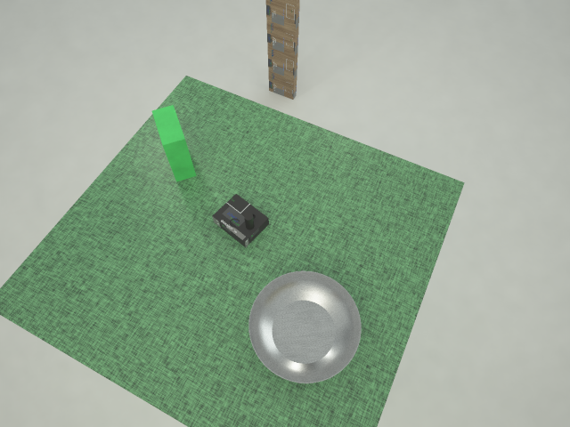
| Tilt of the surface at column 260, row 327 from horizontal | 40° |
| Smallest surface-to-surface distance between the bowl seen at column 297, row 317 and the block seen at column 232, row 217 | 122 millimeters |
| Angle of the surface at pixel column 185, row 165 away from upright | 0° |
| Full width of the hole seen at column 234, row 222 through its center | 24 millimeters |
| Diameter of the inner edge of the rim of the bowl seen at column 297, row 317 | 218 millimeters |
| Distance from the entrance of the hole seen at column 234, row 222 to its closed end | 7 millimeters |
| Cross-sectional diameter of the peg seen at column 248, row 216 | 19 millimeters |
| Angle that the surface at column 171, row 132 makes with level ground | 0° |
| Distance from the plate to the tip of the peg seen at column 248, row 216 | 46 millimeters |
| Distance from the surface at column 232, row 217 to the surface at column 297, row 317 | 269 millimeters |
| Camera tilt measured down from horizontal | 60° |
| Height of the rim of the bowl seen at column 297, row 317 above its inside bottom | 56 millimeters |
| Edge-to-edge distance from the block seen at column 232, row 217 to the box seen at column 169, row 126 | 128 millimeters |
